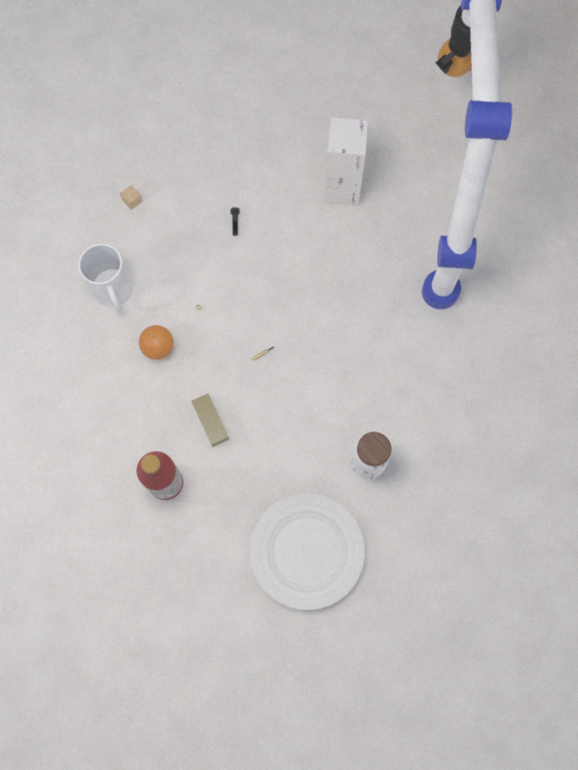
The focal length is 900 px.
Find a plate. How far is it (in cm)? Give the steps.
Pixel: (307, 551)
Edges: (266, 511), (348, 592)
Apparent span = √((348 − 266)² + (592 − 511)²) = 115 px
Actual span ≈ 20.1 cm
Depth = focal length × actual span / apparent span = 900 × 20.1 / 115 = 157.3 cm
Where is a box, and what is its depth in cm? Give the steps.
Pixel: (345, 161)
Edges: (327, 160), (363, 163)
Apparent span = √((363 − 327)² + (163 − 160)²) = 36 px
Actual span ≈ 6.5 cm
Depth = focal length × actual span / apparent span = 900 × 6.5 / 36 = 162.5 cm
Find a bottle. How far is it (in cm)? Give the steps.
Pixel: (159, 475)
Edges: (146, 488), (173, 462)
Apparent span = √((173 − 146)² + (488 − 462)²) = 37 px
Actual span ≈ 6.2 cm
Depth = focal length × actual span / apparent span = 900 × 6.2 / 37 = 150.8 cm
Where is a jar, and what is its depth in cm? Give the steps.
Pixel: (371, 455)
Edges: (355, 447), (387, 463)
Apparent span = √((387 − 355)² + (463 − 447)²) = 36 px
Actual span ≈ 5.9 cm
Depth = focal length × actual span / apparent span = 900 × 5.9 / 36 = 147.5 cm
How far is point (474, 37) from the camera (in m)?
1.391
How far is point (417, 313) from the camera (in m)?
1.715
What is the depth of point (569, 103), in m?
1.838
